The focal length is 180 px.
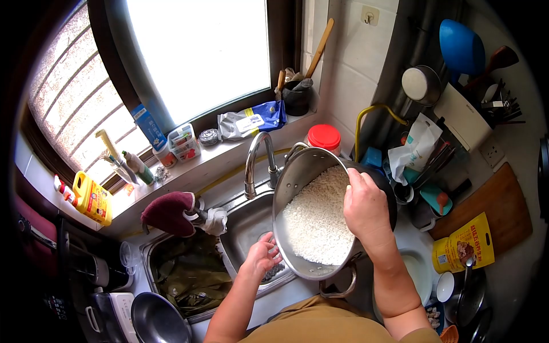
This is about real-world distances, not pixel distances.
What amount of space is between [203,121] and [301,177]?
40.6 centimetres

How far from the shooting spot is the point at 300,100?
0.615 meters

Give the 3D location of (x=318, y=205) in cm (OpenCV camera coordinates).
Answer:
(10.5, 8.4, 53.6)

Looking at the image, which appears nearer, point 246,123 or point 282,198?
point 282,198

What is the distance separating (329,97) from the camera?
2.048 ft

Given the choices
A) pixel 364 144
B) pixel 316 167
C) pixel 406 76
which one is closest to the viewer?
pixel 406 76

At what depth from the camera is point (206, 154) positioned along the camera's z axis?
23.06 inches

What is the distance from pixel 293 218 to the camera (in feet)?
1.771

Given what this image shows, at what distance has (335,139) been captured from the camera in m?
0.577

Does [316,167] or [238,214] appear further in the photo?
[238,214]

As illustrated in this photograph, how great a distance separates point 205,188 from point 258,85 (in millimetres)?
449

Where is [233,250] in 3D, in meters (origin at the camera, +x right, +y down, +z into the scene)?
(-0.209, 0.299, 0.663)

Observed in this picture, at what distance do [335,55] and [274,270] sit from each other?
2.721ft

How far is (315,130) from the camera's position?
58.8 centimetres

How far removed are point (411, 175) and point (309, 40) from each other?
64.8cm

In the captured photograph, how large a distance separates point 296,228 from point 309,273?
162 mm

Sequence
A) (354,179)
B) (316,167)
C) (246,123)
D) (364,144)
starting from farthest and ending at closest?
1. (364,144)
2. (246,123)
3. (316,167)
4. (354,179)

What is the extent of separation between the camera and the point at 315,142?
1.898 ft

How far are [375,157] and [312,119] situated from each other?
1.014 ft

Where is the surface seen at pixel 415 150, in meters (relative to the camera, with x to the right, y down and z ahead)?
(0.417, -0.088, 0.442)

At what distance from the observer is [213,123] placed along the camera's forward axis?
0.587m

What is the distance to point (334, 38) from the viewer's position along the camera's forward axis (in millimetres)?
414
